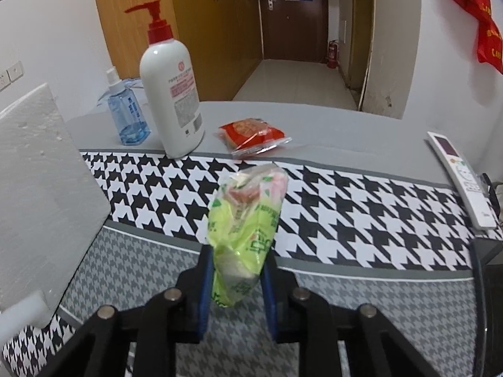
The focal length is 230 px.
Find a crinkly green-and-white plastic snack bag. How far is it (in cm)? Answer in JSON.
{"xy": [247, 222], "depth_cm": 11.2}
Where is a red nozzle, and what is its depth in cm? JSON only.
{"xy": [160, 33], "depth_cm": 18.4}
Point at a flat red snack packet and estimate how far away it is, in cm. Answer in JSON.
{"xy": [252, 135], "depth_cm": 25.5}
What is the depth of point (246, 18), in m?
2.114
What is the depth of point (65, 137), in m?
0.152
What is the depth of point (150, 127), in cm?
35.7
